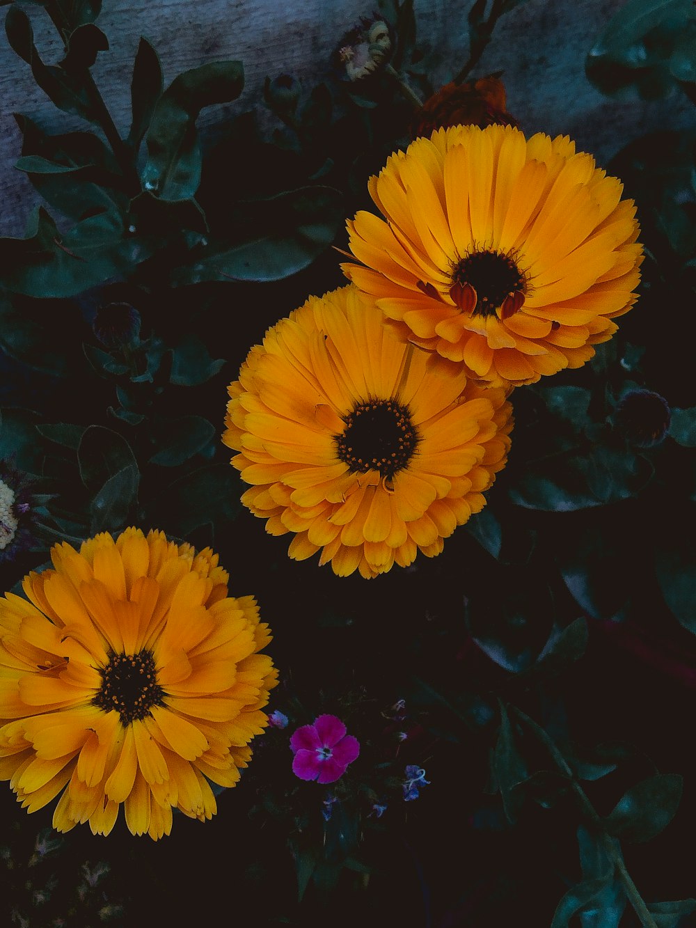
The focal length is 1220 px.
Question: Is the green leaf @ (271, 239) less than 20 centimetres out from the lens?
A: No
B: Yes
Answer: A: No

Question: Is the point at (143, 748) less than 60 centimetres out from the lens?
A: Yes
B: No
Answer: A: Yes

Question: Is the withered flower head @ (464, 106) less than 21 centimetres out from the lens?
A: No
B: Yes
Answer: A: No

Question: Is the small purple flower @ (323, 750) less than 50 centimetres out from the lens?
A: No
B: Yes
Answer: B: Yes

